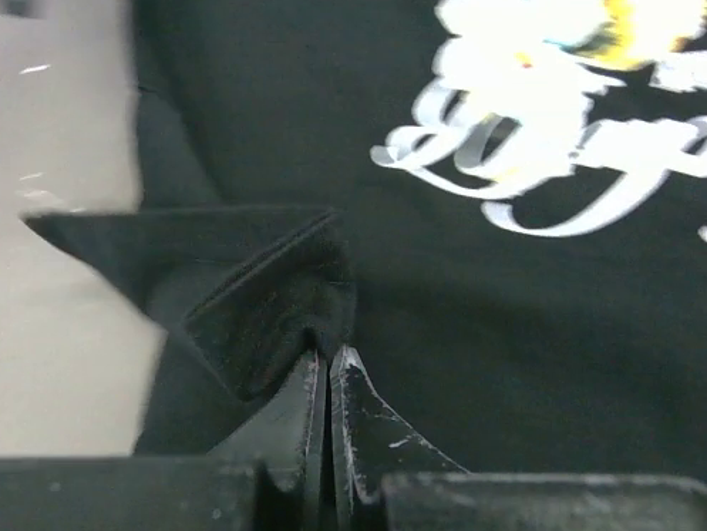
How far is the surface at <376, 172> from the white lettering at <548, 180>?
2.4 inches or so.
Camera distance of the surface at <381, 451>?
Roughly 3.1 inches from the viewpoint.
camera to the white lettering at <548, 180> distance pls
It's 7.4 inches away.
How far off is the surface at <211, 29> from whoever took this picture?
About 9.9 inches.
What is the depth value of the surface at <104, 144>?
Maybe 10.5 inches.
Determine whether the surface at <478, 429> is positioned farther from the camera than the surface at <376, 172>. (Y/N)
N.
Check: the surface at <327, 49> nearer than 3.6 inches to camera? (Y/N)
N.
